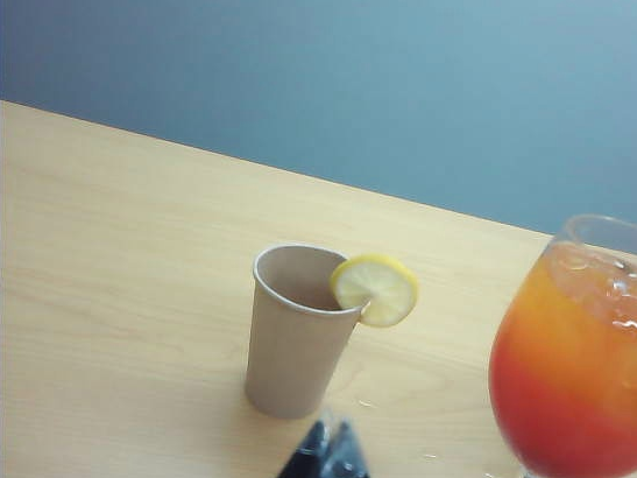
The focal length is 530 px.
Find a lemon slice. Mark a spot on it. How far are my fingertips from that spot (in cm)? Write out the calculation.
Where the fingertips would meet: pixel (328, 444), depth ~ 9.5 cm
Lemon slice: pixel (376, 282), depth ~ 31.3 cm
Ahead = object depth - fingertip depth = 31.3 - 9.5 = 21.8 cm
Right of the fingertips ~ 0.7 cm
Down from the fingertips ~ -0.8 cm
Total distance = sqrt(ahead**2 + right**2 + down**2) = sqrt(21.8**2 + 0.7**2 + (-0.8)**2) = 21.8 cm
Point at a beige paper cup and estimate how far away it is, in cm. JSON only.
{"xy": [302, 330], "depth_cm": 29.9}
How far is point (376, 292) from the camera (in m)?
0.315
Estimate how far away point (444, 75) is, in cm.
73.3
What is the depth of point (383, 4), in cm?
69.8
